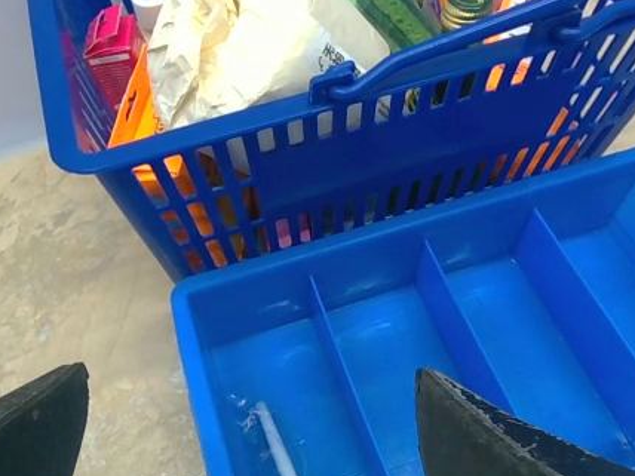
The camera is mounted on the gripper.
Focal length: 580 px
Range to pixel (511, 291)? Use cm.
44.0
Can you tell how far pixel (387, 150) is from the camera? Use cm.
35.2
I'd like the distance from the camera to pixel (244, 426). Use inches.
15.0
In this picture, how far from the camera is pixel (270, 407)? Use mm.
392
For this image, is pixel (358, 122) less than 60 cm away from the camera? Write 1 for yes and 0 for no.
1
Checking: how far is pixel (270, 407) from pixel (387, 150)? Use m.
0.188
